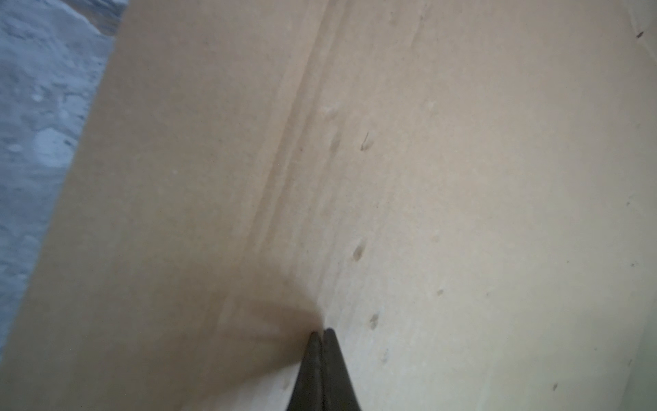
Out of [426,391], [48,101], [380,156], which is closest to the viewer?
[48,101]

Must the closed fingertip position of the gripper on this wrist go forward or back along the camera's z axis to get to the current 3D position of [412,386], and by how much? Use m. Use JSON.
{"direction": "forward", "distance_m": 0.026}

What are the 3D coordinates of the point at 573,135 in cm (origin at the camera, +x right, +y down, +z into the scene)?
(16.1, -4.6, 14.7)

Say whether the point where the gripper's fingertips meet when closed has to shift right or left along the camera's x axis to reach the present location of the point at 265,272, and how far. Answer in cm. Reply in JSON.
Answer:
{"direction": "left", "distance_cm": 2.1}

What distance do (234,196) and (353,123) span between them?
0.05 m

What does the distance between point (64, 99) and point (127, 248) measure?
0.04 m

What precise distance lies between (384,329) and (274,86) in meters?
0.11

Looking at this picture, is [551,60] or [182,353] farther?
[551,60]

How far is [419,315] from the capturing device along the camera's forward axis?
116 millimetres

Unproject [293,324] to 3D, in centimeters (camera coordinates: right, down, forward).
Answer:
(-1.1, 4.3, 9.5)

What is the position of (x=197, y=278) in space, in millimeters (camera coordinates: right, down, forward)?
(-44, 22, 81)

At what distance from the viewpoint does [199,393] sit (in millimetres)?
85

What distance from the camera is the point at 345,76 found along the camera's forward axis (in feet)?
0.30

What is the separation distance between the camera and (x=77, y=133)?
6.7 cm

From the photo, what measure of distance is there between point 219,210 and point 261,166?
0.02 meters

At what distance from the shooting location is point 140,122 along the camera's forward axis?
0.07 meters

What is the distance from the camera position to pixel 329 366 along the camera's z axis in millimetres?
72

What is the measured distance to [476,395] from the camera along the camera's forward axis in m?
0.14

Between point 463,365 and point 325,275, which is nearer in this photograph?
point 325,275

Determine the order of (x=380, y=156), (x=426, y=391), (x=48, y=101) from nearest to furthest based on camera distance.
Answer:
(x=48, y=101), (x=380, y=156), (x=426, y=391)

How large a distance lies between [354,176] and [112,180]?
3.25 inches

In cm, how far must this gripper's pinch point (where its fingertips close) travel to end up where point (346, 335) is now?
1.5

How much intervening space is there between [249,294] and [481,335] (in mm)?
135

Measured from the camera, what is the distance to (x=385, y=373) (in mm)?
113

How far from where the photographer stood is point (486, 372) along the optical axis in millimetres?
140

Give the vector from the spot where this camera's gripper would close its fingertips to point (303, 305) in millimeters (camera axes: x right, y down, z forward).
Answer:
(-7, -15, 1)

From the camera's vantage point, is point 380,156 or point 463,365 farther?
point 463,365
